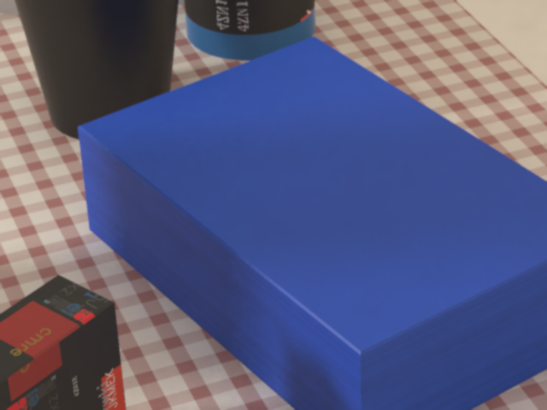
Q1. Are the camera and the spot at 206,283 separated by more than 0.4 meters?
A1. yes

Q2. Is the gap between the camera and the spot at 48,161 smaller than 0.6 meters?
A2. no

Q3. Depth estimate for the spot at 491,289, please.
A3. 0.654 meters

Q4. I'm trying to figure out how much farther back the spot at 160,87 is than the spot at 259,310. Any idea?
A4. 0.172 meters

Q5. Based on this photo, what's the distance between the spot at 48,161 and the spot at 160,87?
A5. 0.065 meters

